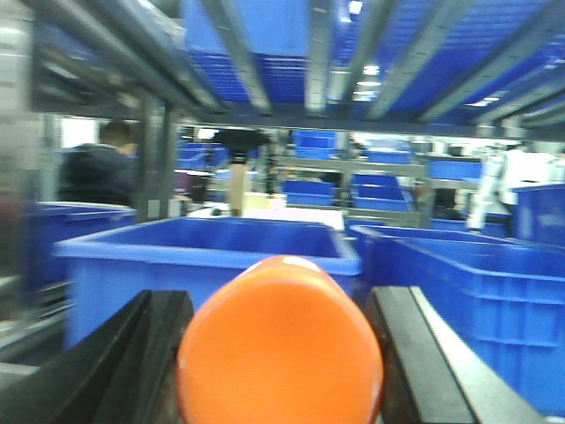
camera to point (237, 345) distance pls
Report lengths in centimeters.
9 cm
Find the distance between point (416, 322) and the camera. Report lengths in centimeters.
10 cm
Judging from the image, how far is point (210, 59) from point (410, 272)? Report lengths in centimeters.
57 cm
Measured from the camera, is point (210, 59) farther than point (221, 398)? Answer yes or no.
yes
